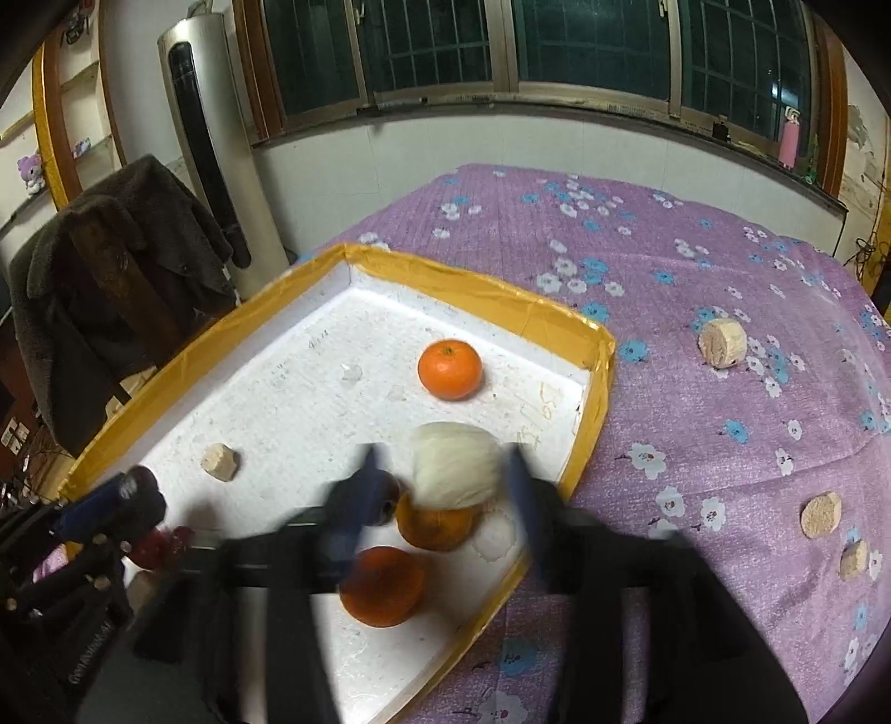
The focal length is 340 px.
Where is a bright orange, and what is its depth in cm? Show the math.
Location: (450, 369)
Endpoints: (420, 380), (481, 360)
Apparent span = sqrt((481 - 420)^2 + (380 - 360)^2) = 64 px
Physical span ≈ 3.4 cm
Depth = focal length * physical span / apparent span = 340 * 3.4 / 64 = 18.1 cm
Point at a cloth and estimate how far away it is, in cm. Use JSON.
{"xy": [677, 371], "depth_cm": 18.9}
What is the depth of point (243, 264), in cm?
145.8
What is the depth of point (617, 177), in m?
0.902
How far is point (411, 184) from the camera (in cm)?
126.8
